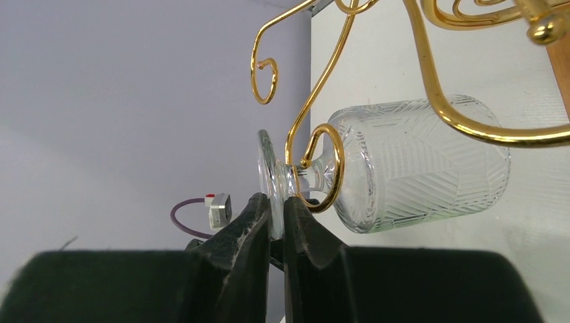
Question: Depth of the spot at pixel column 15, row 58 from the viewer? No need to be exact.
Answer: 62 cm

Question: How much deeper does the spot at pixel column 432, row 44 sit in the image than the spot at pixel column 535, row 70? No need to be exact.
Answer: 13 cm

Question: What is the Euclidean distance between the spot at pixel column 432, row 44 and the spot at pixel column 120, row 31? No need to be exact.
Answer: 69 cm

Question: Length of the straight line joining the spot at pixel column 175, row 223 and the spot at pixel column 399, row 75? No need to be exact.
Answer: 65 cm

Question: From the camera, how far is the spot at pixel column 110, row 66? No need to be exact.
Answer: 70 cm

